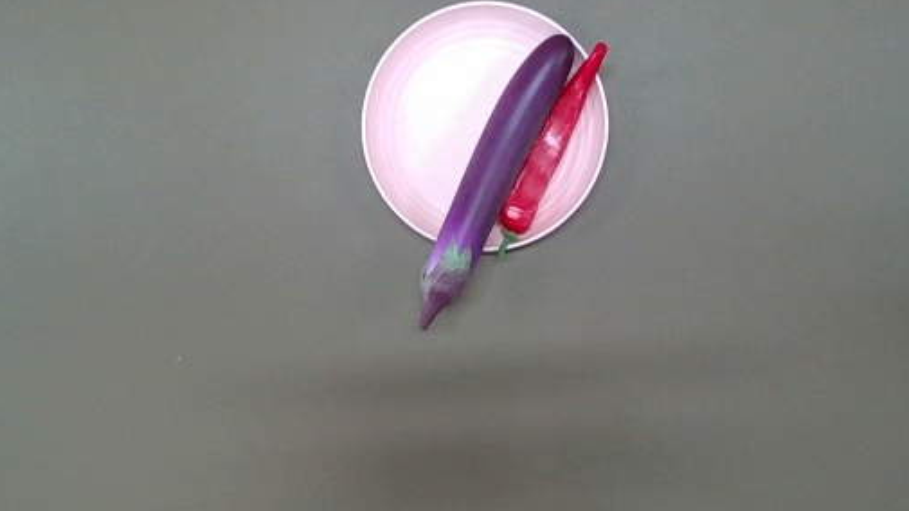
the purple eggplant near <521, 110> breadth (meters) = 0.037
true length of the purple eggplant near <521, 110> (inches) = 9.8
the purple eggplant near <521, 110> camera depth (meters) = 0.519
